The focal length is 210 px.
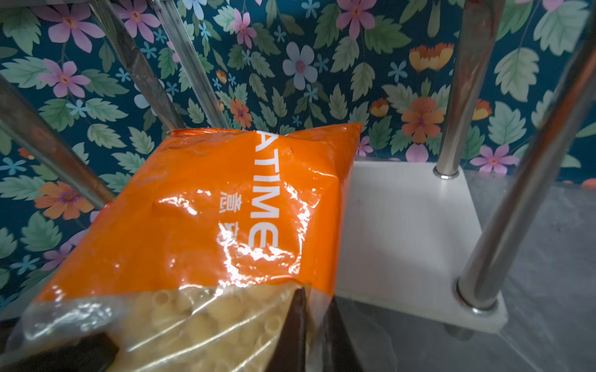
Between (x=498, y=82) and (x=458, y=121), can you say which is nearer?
(x=458, y=121)

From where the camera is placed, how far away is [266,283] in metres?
0.10

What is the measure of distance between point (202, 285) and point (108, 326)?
0.126 ft

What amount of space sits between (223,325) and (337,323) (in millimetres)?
63

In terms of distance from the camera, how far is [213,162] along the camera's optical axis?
0.413 feet

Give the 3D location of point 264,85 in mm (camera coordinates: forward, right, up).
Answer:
(528, -120, 225)

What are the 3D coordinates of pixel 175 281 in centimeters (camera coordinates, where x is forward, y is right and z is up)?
(10.4, -6.8, -4.8)

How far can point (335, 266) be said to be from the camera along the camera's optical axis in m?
0.10

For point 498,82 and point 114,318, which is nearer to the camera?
point 114,318

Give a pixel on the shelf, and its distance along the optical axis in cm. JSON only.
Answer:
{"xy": [403, 225], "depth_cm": 24.0}

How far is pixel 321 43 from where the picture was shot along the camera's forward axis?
0.41 meters

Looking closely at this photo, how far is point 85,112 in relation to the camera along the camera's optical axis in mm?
451

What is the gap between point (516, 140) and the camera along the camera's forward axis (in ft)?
1.11

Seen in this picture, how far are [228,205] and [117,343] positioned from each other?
2.75 inches

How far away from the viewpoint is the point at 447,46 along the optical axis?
317 millimetres

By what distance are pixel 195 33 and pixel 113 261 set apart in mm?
628

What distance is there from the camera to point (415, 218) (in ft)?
0.80

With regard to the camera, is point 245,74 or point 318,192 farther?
point 245,74
